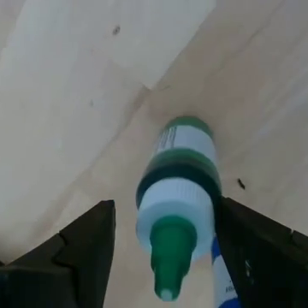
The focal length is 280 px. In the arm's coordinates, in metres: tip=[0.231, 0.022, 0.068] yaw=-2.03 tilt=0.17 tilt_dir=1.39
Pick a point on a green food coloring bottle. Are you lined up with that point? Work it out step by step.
Green food coloring bottle: pixel (176, 198)
Going straight down, the gripper lands at: (163, 204)
Error right in the image ~ 0.005 m
Error up in the image ~ 0.012 m
Image right, in the arm's axes = (cos(yaw), sin(yaw)) = (cos(-2.03), sin(-2.03)) = (-0.443, -0.896)
Image up, in the arm's axes = (-sin(yaw), cos(yaw)) = (0.896, -0.443)
Move = error right * image right + error up * image up = 0.005 * (-0.443, -0.896) + 0.012 * (0.896, -0.443) = (0.009, -0.010) m
Target = tip + move = (0.231, 0.022) + (0.009, -0.010) = (0.240, 0.012) m
Length of the move = sqrt(0.009**2 + (-0.010)**2) = 0.013 m
Lined up (within 0.02 m)? 0.013 < 0.02, so yes
